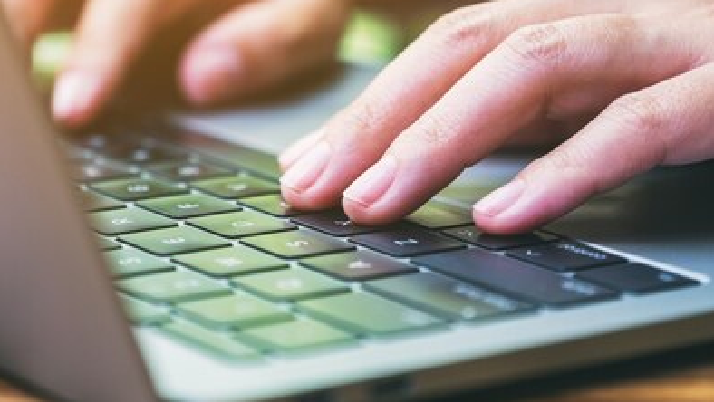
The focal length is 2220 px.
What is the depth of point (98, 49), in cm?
68.5
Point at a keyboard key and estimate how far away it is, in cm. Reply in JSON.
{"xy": [513, 277], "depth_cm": 45.4}
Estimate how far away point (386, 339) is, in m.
0.411
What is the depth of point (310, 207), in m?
0.513
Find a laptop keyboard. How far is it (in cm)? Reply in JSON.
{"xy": [308, 261], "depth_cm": 46.1}
